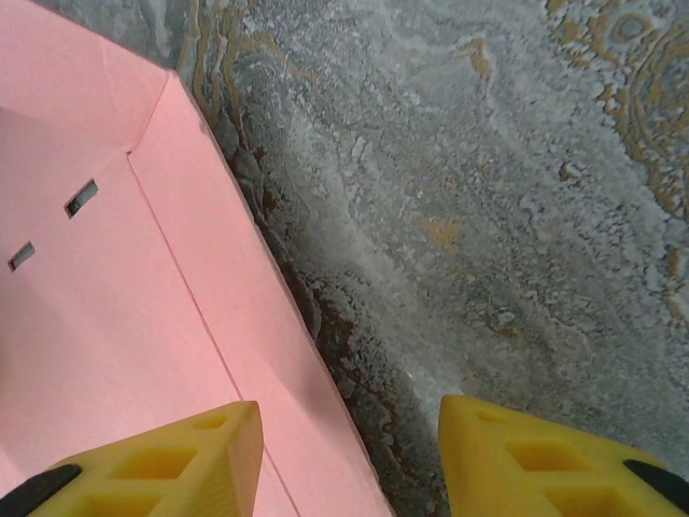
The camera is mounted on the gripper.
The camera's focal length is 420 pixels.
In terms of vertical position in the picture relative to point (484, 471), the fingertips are further up.
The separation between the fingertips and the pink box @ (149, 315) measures 3.2 inches.
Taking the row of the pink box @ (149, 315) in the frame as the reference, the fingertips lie below it.
